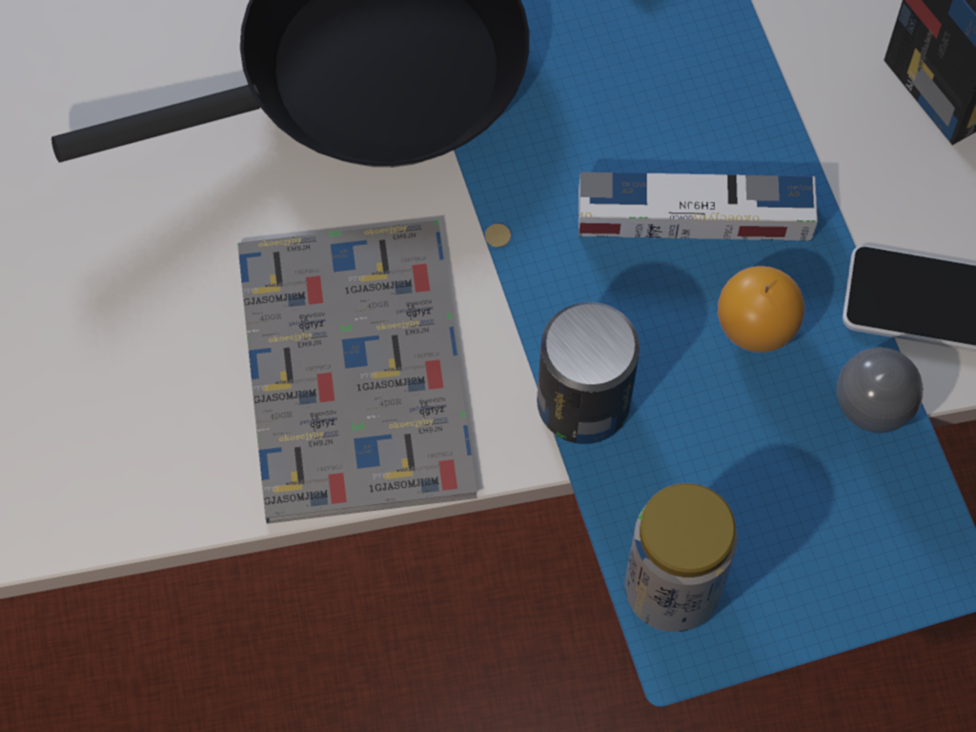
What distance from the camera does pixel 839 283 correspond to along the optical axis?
6.186 feet

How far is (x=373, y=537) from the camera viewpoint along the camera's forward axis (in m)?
2.441

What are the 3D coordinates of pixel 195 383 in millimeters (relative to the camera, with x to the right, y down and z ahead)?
(-231, 14, 1843)

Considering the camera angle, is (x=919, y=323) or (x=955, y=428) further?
(x=955, y=428)

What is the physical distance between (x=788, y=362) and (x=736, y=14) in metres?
0.329

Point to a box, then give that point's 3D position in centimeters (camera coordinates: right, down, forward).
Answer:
(697,206), at (16.9, -12.9, 187.4)

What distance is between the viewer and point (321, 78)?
1.955 m

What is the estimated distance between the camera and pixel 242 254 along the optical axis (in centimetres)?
187.7

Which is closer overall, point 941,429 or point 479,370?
point 479,370

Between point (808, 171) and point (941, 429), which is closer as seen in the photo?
point (808, 171)

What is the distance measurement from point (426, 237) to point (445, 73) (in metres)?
0.161

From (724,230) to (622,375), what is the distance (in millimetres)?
216

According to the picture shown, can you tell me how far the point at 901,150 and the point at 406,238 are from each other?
0.421 m

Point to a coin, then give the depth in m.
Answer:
(498, 235), 1.897 m

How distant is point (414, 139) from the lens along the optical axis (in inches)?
76.06

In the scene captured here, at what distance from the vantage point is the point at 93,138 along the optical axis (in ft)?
6.083

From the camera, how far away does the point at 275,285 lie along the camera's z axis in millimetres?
1865

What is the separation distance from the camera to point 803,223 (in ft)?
6.147

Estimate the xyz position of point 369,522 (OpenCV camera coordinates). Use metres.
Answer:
(-0.092, 0.122, 1.805)
